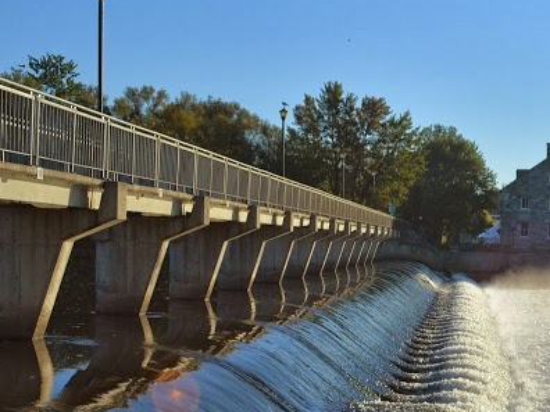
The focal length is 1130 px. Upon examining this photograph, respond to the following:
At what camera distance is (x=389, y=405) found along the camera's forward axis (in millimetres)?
16779

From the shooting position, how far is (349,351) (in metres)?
21.9

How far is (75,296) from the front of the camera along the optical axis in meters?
32.5

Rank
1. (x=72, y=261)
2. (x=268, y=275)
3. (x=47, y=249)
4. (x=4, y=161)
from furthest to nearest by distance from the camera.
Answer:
1. (x=72, y=261)
2. (x=268, y=275)
3. (x=47, y=249)
4. (x=4, y=161)

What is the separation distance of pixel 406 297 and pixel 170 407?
28298mm

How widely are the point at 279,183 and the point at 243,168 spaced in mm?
5030

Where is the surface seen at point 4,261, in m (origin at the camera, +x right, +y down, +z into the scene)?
(-4.42, 0.95, 19.45)

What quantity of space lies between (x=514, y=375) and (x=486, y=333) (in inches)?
328

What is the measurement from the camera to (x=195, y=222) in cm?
2616

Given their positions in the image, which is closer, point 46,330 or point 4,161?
point 4,161

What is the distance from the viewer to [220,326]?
22736mm

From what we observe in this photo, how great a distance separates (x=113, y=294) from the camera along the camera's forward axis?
25.3m

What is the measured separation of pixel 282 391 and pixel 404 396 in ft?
10.6

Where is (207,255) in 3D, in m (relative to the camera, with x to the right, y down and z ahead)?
(-1.79, 1.37, 31.04)

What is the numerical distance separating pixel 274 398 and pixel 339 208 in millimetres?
34791

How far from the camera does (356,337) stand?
24181 mm

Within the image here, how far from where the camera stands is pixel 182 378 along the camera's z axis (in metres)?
15.2

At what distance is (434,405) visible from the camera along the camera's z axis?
16.6 meters

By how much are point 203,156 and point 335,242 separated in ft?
97.9

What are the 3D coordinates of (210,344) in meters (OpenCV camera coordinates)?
(-1.08, 2.34, 19.23)

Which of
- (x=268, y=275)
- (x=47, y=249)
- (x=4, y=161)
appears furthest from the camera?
(x=268, y=275)

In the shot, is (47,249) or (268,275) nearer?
(47,249)
